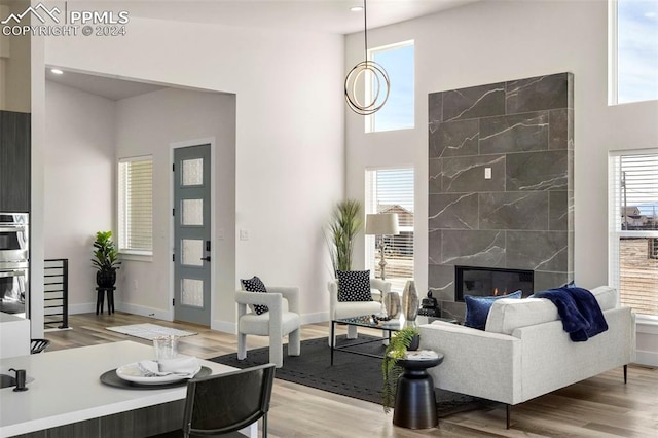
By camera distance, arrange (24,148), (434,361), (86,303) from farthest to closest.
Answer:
(86,303) → (24,148) → (434,361)

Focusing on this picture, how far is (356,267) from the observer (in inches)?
341

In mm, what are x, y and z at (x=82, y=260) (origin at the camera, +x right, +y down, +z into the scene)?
(-3432, 580, 9336)

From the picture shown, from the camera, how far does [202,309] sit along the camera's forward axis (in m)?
8.27

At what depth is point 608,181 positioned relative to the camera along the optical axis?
6.37m

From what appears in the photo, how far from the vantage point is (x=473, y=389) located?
14.4ft

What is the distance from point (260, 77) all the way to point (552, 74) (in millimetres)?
3222

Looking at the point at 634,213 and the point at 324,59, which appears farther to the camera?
the point at 324,59

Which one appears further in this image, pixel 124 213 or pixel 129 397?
pixel 124 213

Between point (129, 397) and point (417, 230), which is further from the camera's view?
point (417, 230)

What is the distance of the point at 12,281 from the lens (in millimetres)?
5574

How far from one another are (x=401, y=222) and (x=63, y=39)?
4263 millimetres

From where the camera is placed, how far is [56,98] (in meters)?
9.12

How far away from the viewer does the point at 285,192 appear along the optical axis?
8086 mm

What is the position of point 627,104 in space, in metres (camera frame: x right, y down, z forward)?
(2.77, -1.06, 6.22)

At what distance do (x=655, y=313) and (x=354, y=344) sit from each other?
9.47 feet

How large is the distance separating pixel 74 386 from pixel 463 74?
621 centimetres

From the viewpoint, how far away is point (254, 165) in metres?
7.73

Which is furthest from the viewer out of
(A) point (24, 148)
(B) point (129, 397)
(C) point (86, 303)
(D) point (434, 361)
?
(C) point (86, 303)

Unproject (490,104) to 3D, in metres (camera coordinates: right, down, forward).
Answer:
(1.71, -1.21, 7.07)

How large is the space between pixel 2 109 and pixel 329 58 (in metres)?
3.95

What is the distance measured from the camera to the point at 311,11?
7301 millimetres

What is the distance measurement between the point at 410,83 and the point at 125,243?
15.2ft
